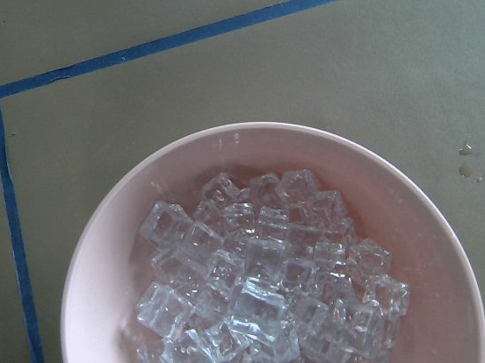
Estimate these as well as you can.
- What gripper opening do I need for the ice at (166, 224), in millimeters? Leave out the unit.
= 25
